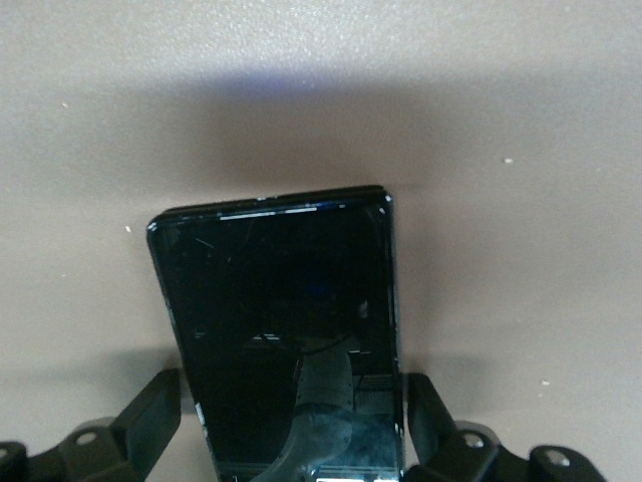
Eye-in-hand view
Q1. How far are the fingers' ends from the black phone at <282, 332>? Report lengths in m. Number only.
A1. 0.051

